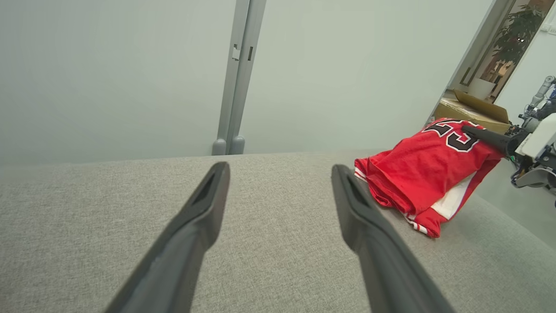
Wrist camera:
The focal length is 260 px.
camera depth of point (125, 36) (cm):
48.0
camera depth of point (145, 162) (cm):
34.1
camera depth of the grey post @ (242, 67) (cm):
64.3
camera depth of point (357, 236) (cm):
8.3
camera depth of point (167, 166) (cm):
34.6
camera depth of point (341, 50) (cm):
72.8
